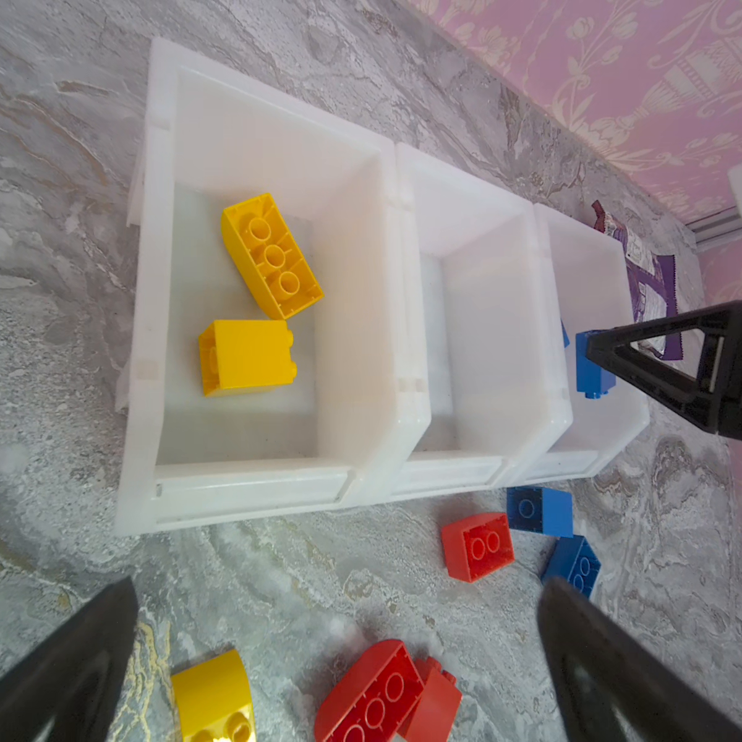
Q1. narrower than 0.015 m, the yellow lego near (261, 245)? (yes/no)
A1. no

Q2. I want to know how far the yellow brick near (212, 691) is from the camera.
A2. 0.193 m

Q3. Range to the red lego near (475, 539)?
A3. 0.284 m

